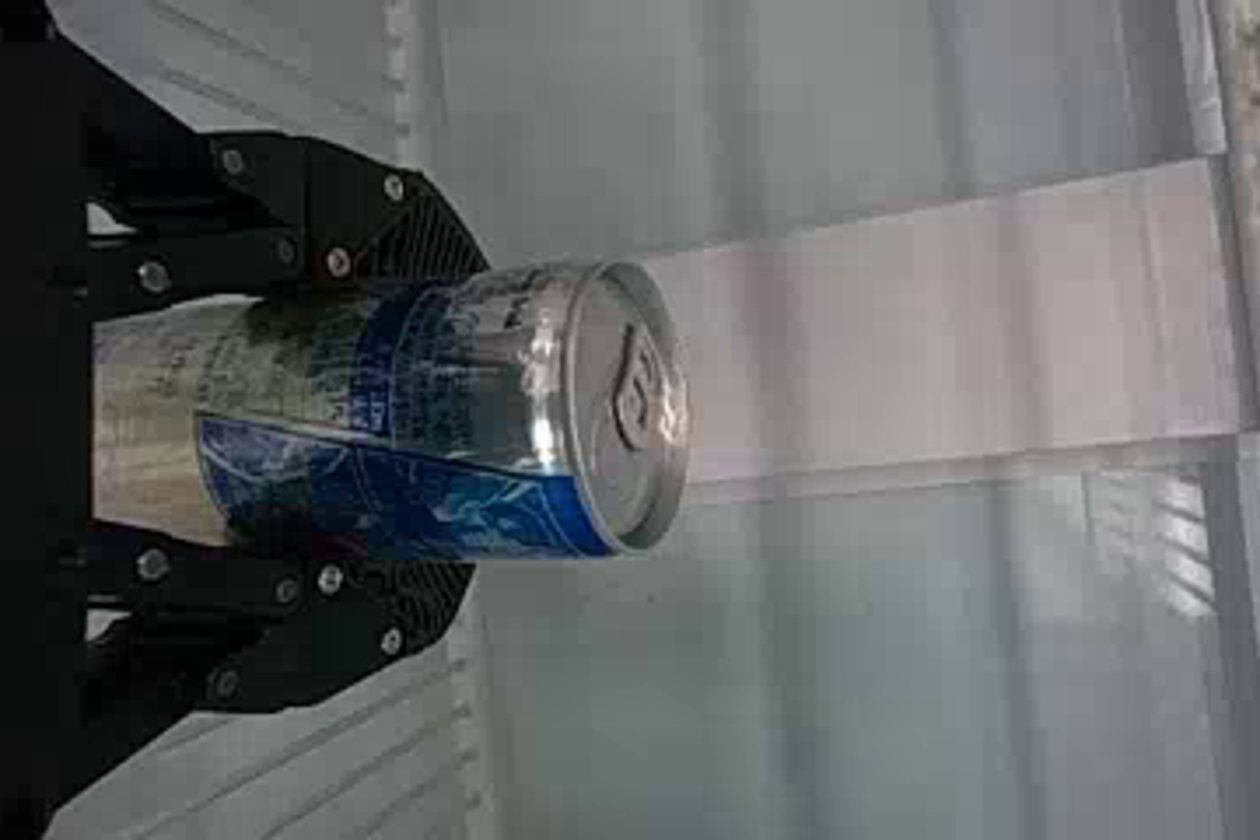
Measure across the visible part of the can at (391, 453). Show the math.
True size ≈ 4.6 cm
Opposite edges: (384, 296), (396, 559)
Size in pixels = √((396 - 384)² + (559 - 296)²) = 263 px
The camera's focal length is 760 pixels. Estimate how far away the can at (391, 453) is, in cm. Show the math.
Depth = focal length × true size / size in pixels = 760 × 4.6 / 263 = 13.3 cm
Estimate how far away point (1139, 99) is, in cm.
24.3
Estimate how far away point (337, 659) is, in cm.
13.0
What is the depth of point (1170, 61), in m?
0.24
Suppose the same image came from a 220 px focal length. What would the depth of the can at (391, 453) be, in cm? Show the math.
Depth = focal length × true size / size in pixels = 220 × 4.6 / 263 = 3.8 cm
